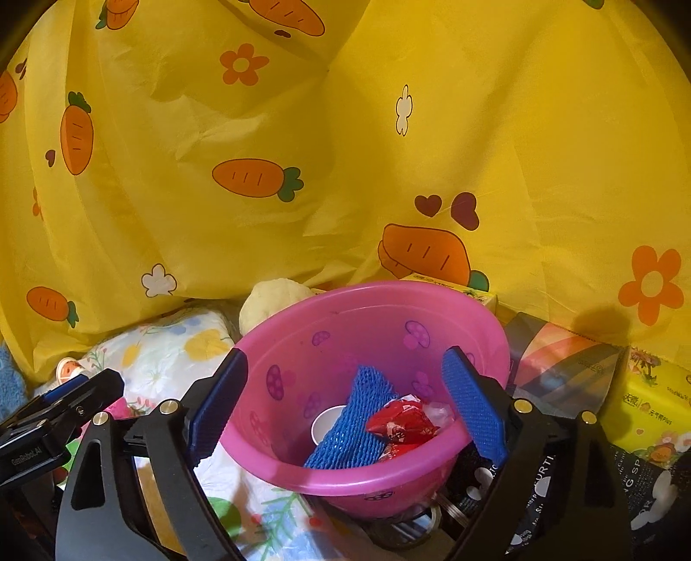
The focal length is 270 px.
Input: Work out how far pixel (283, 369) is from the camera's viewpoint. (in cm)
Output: About 28.1 cm.
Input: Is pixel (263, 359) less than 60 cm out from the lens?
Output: Yes
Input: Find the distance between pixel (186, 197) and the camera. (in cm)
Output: Close to 41.0 cm.
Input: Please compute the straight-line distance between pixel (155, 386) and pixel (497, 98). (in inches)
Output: About 21.6 in apart.
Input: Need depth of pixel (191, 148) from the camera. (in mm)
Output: 387 mm, roughly.
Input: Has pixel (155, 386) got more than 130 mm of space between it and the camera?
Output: Yes
